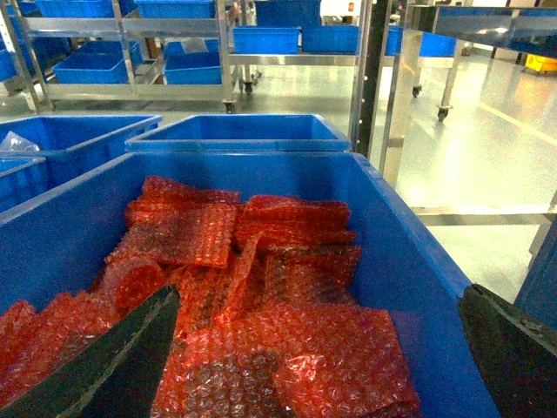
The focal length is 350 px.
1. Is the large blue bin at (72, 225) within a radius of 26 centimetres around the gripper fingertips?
No.
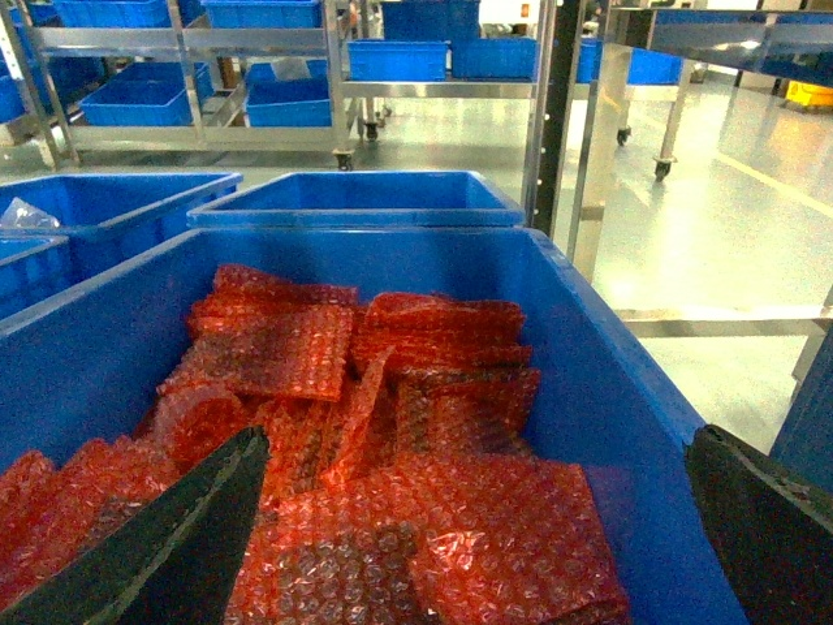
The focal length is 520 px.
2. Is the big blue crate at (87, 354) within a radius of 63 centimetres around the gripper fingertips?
Yes.
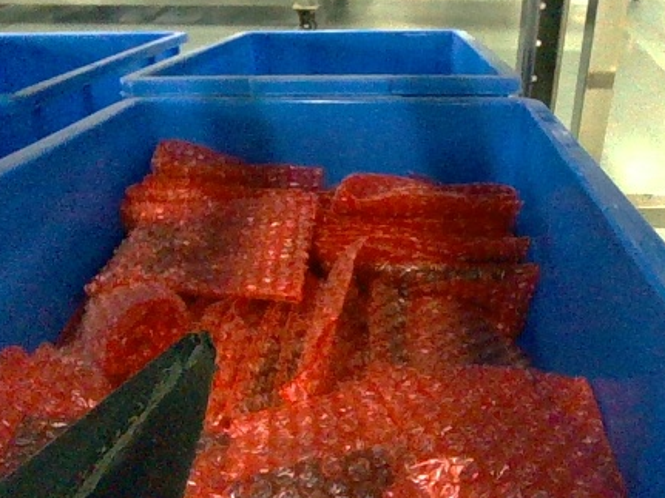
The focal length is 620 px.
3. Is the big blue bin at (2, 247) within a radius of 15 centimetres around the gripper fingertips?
No.
